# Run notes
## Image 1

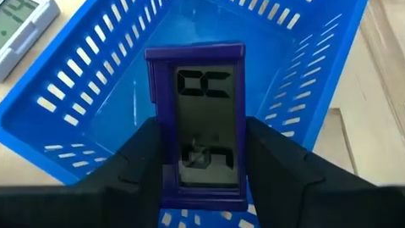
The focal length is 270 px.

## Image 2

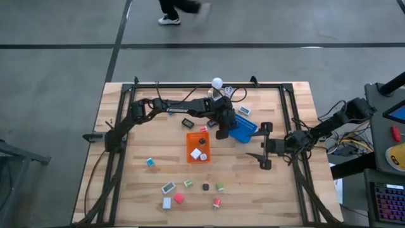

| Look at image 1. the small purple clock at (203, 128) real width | 2.8 cm. |
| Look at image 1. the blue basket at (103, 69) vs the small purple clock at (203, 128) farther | The blue basket. |
